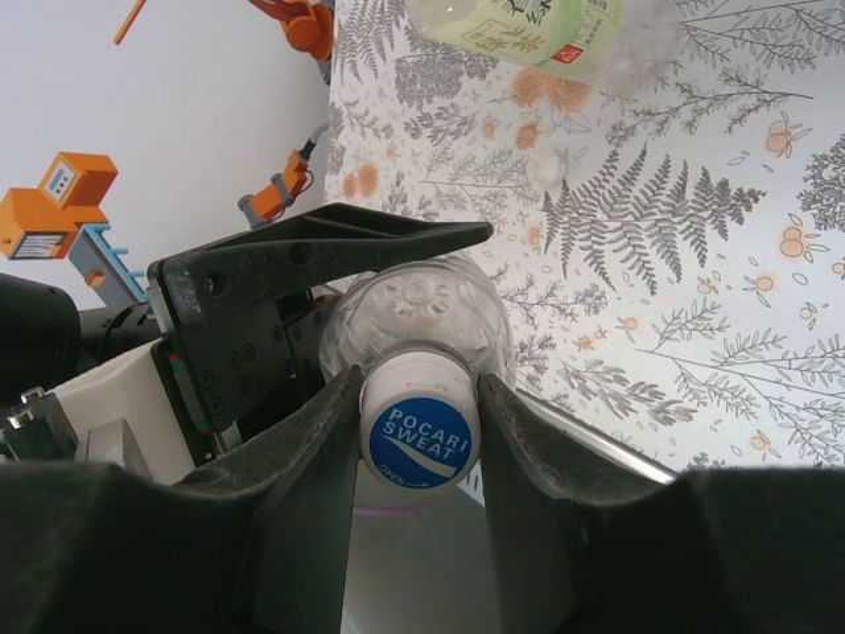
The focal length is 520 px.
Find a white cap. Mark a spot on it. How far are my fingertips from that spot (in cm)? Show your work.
Where the fingertips would meet: at (419, 381), depth ≈ 14.9 cm
White cap: at (420, 428), depth ≈ 12.6 cm
Forward = object depth − fingertip depth = 12.6 − 14.9 = -2.3 cm
Right of the fingertips ≈ 0.1 cm
Down from the fingertips ≈ 0.8 cm
Distance = √(forward² + right² + down²) = √((-2.3)² + 0.1² + 0.8²) = 2.4 cm
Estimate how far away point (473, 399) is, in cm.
13.3
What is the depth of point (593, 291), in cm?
39.2
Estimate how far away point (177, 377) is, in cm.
17.2
